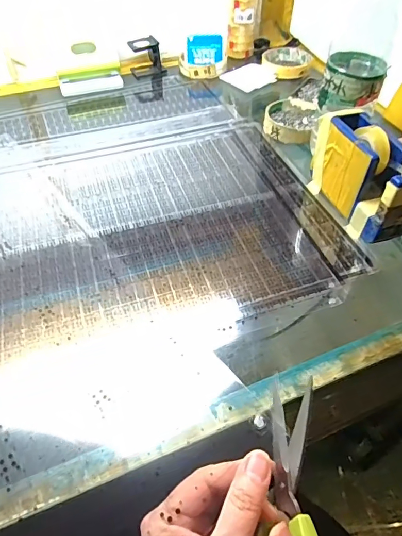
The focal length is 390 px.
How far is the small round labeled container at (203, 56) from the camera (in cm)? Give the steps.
Edge pixels: (179, 57), (227, 57)
Physical span ≈ 8.0 cm
Span in the image = 227 − 179 = 48 px
Distance = focal length × physical span / span in the image = 390 × 8.0 / 48 = 65.0 cm
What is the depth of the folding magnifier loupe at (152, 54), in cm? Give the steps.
Edge pixels: (141, 38), (151, 76)
Physical span ≈ 6.9 cm
Span in the image = √((151 − 141)² + (76 − 38)²) = 39 px
Distance = focal length × physical span / span in the image = 390 × 6.9 / 39 = 69.0 cm
